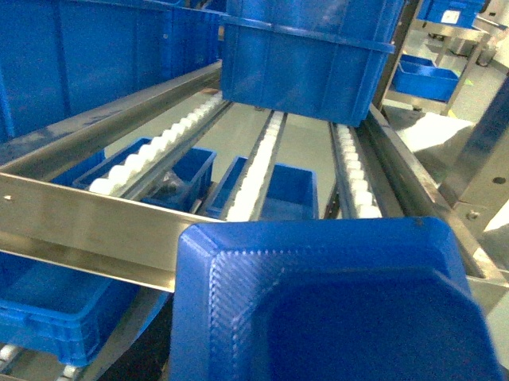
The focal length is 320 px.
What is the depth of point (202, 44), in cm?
89.0
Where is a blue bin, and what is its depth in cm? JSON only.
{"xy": [308, 59], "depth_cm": 63.2}
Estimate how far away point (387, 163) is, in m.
0.54
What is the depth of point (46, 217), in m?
0.29
